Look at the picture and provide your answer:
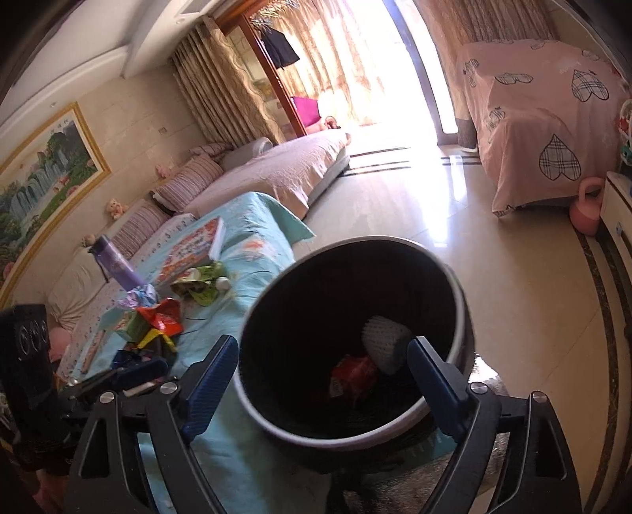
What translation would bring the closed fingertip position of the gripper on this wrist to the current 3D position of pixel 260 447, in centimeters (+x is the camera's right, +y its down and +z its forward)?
(-4.9, 10.3, 2.2)

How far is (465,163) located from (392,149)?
81.4 centimetres

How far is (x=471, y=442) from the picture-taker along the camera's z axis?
46 millimetres

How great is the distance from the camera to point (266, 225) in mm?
538

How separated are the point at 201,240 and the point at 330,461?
18.95 inches

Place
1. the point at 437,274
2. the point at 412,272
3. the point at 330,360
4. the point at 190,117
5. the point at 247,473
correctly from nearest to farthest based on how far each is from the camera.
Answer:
the point at 247,473
the point at 437,274
the point at 412,272
the point at 330,360
the point at 190,117

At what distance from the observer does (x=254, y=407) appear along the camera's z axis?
0.162 metres

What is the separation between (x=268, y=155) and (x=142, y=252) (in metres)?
1.315

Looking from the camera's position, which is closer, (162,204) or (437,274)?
(437,274)

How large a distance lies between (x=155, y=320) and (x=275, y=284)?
0.652 feet

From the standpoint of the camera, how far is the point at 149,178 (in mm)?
2043

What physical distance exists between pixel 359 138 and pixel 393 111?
761mm

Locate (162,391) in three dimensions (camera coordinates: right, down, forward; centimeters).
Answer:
(-5.6, 4.3, 6.5)

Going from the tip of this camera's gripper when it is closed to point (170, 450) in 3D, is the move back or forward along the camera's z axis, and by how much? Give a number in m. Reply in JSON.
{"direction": "back", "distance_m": 0.087}

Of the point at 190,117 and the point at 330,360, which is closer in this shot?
the point at 330,360

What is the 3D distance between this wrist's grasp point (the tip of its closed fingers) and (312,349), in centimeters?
18.2

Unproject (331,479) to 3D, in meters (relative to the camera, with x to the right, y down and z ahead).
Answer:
(0.008, 0.164, 0.140)

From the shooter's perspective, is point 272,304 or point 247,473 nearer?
point 247,473

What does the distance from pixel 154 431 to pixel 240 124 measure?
9.300 feet

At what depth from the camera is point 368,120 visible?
2932 millimetres

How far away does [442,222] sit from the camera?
1014mm

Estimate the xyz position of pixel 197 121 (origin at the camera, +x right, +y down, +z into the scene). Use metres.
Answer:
(-1.561, -1.896, 2.351)

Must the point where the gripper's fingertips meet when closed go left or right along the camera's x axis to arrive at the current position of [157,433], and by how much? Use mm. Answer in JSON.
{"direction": "left", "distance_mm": 49}

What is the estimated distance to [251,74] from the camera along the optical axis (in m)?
1.959

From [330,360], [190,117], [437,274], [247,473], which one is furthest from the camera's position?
[190,117]

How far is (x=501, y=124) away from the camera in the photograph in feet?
1.984

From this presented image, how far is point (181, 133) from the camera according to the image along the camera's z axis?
225.7 centimetres
